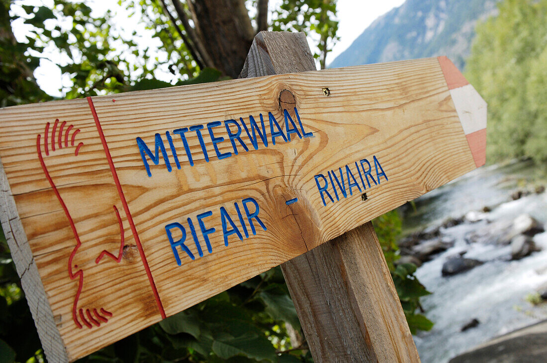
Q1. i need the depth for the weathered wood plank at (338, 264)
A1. About 18.8 inches

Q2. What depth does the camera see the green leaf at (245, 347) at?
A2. About 22.0 inches

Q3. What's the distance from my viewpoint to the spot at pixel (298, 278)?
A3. About 20.1 inches

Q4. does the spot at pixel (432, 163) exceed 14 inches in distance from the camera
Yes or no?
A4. Yes

